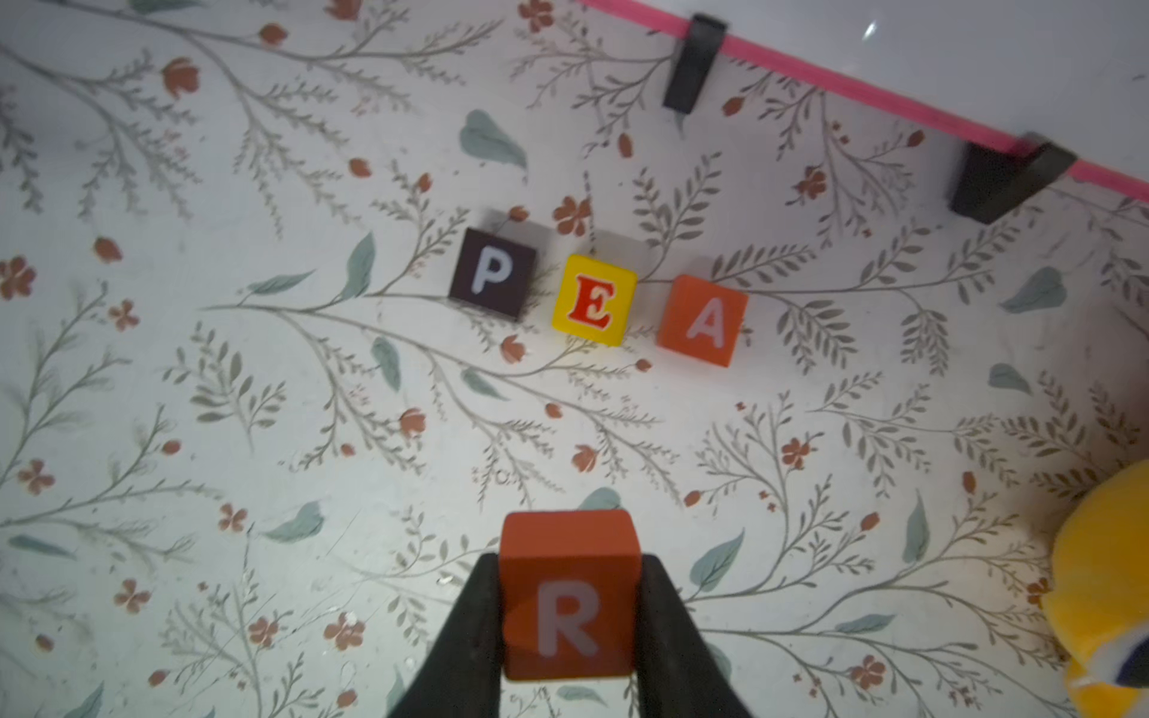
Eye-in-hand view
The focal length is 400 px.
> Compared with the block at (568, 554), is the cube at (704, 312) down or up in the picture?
Up
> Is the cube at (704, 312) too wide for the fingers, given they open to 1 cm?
Yes
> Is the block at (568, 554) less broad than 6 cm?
Yes
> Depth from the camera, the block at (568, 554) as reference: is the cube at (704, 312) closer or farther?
Farther
